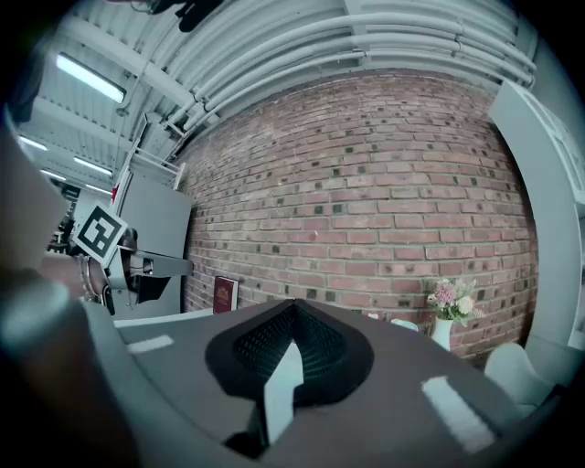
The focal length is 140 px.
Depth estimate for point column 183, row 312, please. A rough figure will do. 0.89 m
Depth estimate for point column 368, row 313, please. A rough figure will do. 0.42 m
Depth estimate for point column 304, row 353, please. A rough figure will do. 0.08 m
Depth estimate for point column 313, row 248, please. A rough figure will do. 0.55 m
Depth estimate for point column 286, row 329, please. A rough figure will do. 0.09 m
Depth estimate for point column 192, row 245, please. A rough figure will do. 0.94 m
